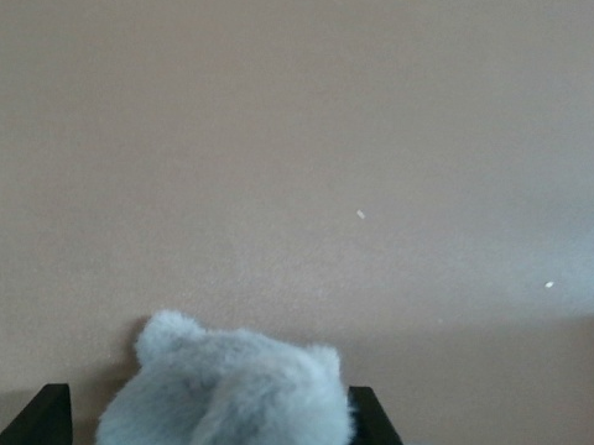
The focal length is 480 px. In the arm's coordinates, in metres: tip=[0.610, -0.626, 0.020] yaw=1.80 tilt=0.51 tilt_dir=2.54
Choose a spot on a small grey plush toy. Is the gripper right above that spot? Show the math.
Small grey plush toy: at (228, 432)
Going straight down, the gripper lands at: (208, 415)
Gap right in the image ≈ -0.012 m (measured in the arm's xy plane; from this camera angle, the point appears right of the landing spot)
Gap up in the image ≈ 0.002 m
Image right, in the arm's axes = (cos(yaw), sin(yaw)) = (cos(1.80), sin(1.80)) = (-0.227, 0.974)
Image up, in the arm's axes = (-sin(yaw), cos(yaw)) = (-0.974, -0.227)
Move = gap right * image right + gap up * image up = -0.012 * (-0.227, 0.974) + 0.002 * (-0.974, -0.227) = (0.001, -0.012) m
Goal = tip + move = (0.610, -0.626) + (0.001, -0.012) = (0.611, -0.638) m
Length of the move = sqrt(0.001^2 + (-0.012)^2) = 0.012 m
Lined up (within 0.02 m)? 0.012 < 0.02, so yes
